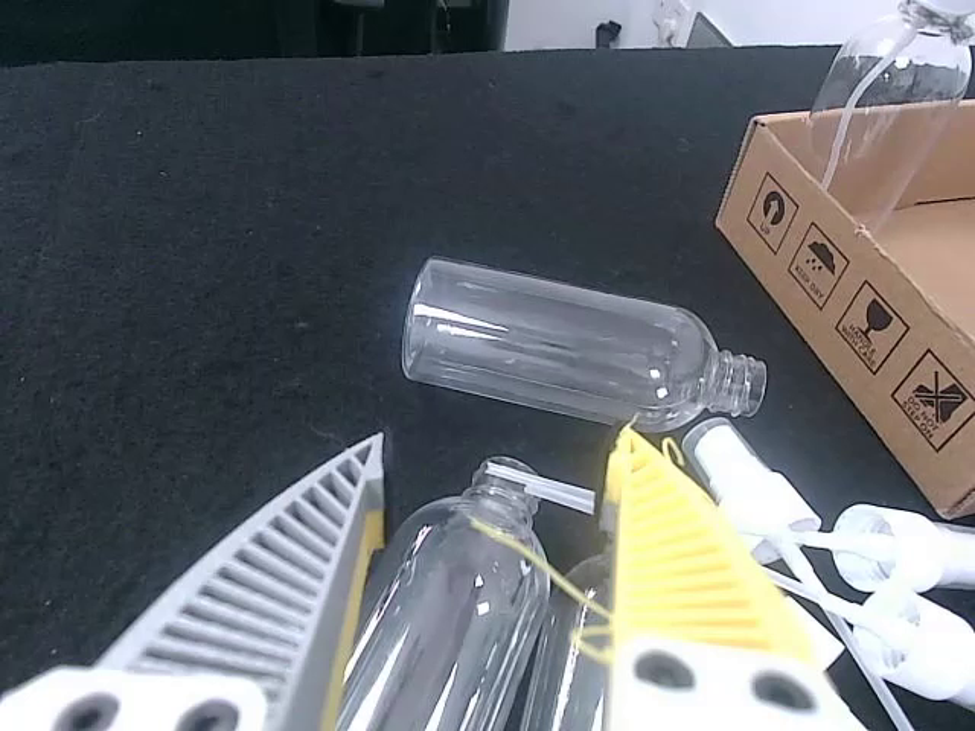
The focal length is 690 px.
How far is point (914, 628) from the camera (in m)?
0.175
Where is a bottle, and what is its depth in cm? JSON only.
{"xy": [506, 335], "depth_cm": 22.5}
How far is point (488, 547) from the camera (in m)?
0.175
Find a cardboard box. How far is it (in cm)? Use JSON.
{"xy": [881, 303], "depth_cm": 23.5}
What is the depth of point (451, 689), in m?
0.160
